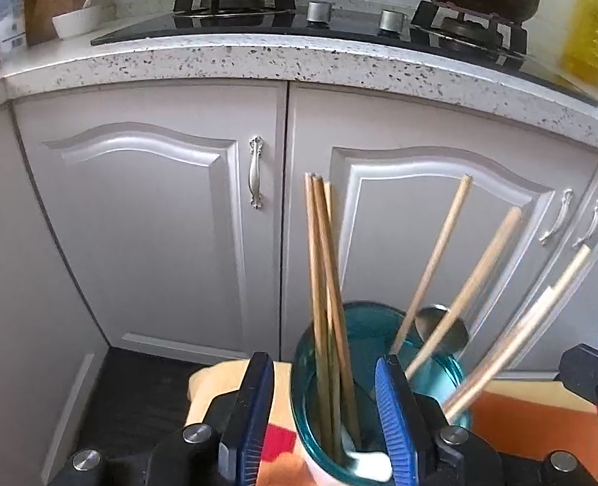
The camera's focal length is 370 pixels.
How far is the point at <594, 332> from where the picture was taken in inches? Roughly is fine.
25 inches
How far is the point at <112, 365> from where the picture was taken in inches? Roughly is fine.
33 inches
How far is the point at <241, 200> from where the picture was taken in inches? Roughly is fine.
20 inches
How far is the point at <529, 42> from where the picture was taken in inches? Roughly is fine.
29 inches
